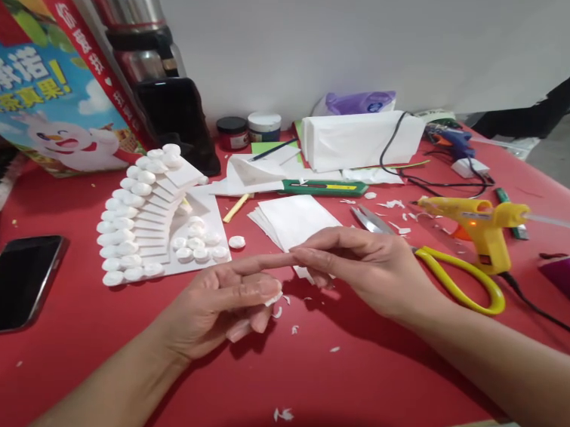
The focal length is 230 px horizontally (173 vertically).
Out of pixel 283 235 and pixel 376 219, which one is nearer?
pixel 283 235

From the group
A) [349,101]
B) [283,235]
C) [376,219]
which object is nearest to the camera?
[283,235]

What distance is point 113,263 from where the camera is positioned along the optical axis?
9.33 inches

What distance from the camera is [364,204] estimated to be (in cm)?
36.5

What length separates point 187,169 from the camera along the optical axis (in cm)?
28.2

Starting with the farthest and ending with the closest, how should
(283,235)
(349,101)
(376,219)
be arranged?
(349,101) → (376,219) → (283,235)

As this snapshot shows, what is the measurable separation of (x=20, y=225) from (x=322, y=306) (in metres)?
0.435

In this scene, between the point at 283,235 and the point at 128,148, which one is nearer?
the point at 283,235

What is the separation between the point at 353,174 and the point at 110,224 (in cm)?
36.3

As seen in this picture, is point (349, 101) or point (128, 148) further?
point (349, 101)

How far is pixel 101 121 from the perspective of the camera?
29.7 centimetres

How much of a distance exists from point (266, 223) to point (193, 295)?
0.174 metres

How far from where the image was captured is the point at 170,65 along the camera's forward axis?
29.6 cm

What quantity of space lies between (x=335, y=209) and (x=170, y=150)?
0.241 metres

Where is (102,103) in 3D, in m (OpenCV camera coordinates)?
(-0.228, -0.181, 0.284)

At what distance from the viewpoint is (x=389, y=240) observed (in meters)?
0.193

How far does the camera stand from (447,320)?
0.171 m

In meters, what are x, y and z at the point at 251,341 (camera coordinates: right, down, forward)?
(-0.033, 0.167, 0.213)

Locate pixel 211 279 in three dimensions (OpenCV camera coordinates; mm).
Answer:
(-63, 75, 189)

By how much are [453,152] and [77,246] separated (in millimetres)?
620

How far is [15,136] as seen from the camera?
27.6 centimetres

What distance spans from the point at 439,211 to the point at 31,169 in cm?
66.1

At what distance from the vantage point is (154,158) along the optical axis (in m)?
0.275
